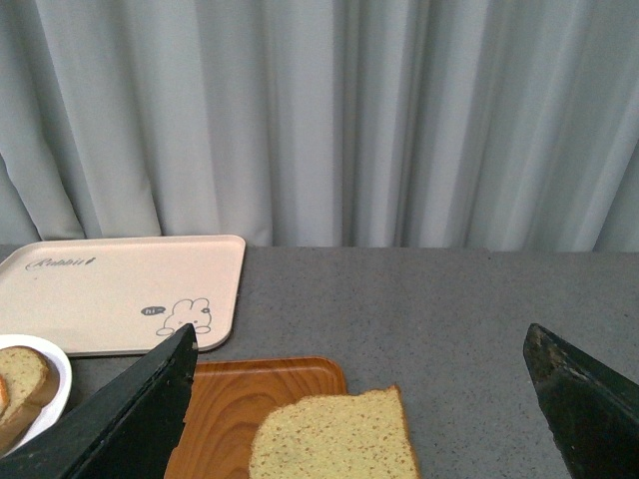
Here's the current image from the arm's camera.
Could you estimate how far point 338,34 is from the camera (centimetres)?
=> 53.3
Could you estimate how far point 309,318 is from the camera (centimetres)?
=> 53.6
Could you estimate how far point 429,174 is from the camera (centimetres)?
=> 66.6
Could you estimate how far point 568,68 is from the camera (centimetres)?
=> 55.8
